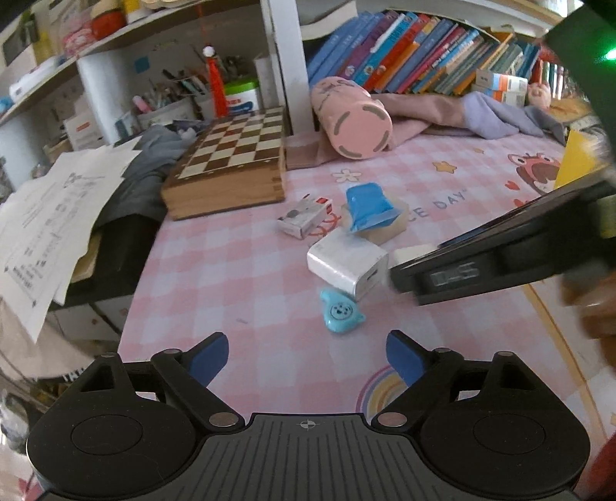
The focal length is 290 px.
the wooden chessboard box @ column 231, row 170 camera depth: 298 mm.
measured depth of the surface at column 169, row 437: 50 mm.
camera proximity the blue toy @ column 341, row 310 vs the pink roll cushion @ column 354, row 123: The blue toy.
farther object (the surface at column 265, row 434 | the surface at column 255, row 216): The surface at column 255, row 216.
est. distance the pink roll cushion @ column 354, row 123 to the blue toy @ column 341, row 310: 250 mm.
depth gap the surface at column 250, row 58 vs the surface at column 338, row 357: 381 mm.
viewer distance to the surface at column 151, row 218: 337 mm.
